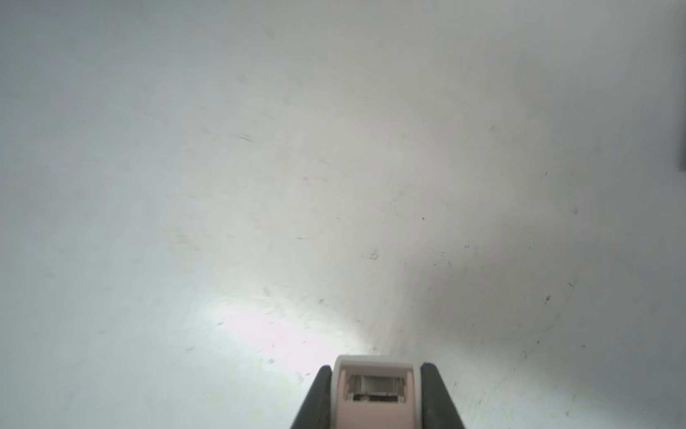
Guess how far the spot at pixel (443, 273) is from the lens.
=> ~0.15 m
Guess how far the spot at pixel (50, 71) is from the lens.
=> ~0.19 m
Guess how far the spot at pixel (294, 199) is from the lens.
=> ~0.16 m
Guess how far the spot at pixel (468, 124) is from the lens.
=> ~0.15 m
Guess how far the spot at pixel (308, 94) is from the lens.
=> ~0.16 m
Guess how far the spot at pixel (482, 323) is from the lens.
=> ~0.14 m
